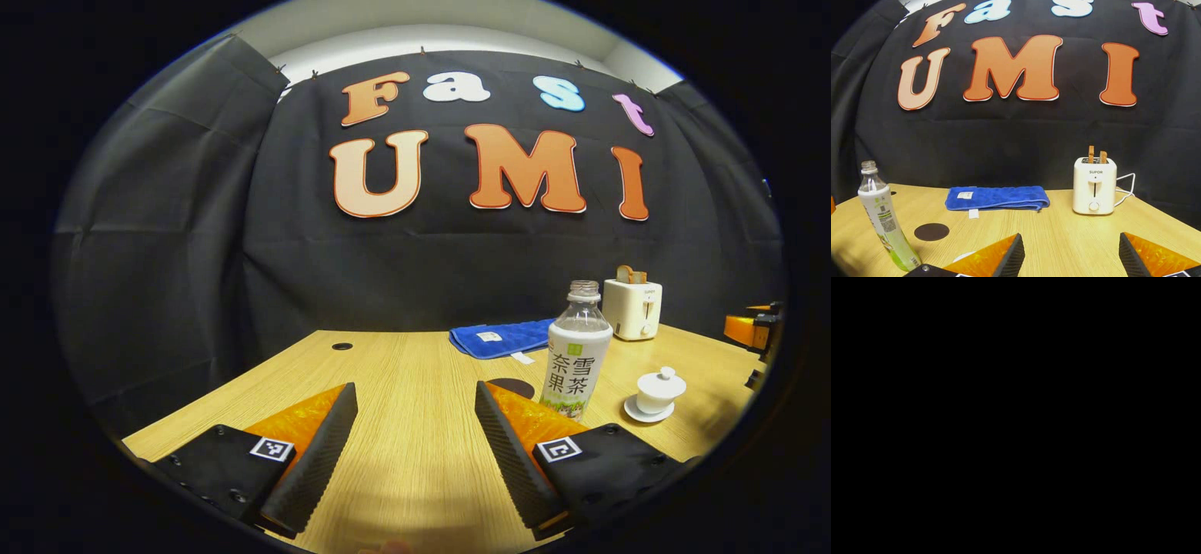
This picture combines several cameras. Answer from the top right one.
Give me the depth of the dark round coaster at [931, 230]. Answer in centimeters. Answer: 39.6 cm
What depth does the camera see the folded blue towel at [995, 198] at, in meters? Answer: 0.617 m
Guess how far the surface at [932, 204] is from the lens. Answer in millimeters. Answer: 593 mm
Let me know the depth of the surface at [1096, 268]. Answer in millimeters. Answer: 219 mm
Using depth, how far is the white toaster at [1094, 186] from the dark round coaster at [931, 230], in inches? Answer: 19.0 in
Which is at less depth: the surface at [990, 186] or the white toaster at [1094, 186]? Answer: the white toaster at [1094, 186]
